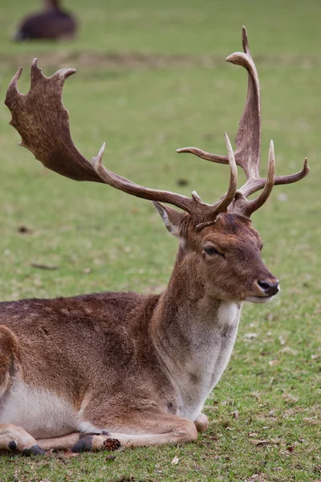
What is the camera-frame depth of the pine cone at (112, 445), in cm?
1290.6
